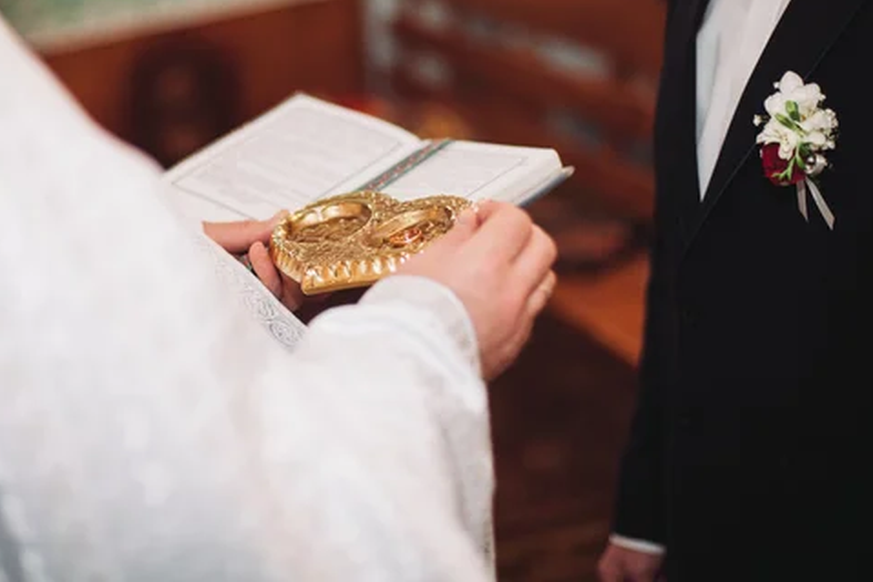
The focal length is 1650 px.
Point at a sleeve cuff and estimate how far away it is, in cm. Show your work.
Position in the image: (432, 307)
Edges: (383, 280), (480, 353)
Apparent span = sqrt((480 - 383)**2 + (353 - 280)**2) = 121 px
Actual span ~ 7.9 cm
Depth = focal length * actual span / apparent span = 1650 * 7.9 / 121 = 107.7 cm
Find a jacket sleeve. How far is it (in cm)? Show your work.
Position in the image: (647, 424)
Edges: (640, 537), (662, 241)
Apparent span = sqrt((662 - 640)**2 + (537 - 241)**2) = 297 px
Actual span ~ 27.7 cm
Depth = focal length * actual span / apparent span = 1650 * 27.7 / 297 = 153.9 cm
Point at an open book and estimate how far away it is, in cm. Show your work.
Position in the image: (345, 165)
Edges: (166, 176), (571, 168)
Apparent span = sqrt((571 - 166)**2 + (176 - 168)**2) = 405 px
Actual span ~ 33.8 cm
Depth = focal length * actual span / apparent span = 1650 * 33.8 / 405 = 137.7 cm
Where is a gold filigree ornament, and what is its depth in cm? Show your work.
Position in the image: (358, 238)
Edges: (274, 259), (471, 205)
Apparent span = sqrt((471 - 274)**2 + (259 - 205)**2) = 204 px
Actual span ~ 15.2 cm
Depth = focal length * actual span / apparent span = 1650 * 15.2 / 204 = 122.9 cm
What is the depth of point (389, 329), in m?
1.061
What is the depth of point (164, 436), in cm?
95.0
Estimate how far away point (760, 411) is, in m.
1.368
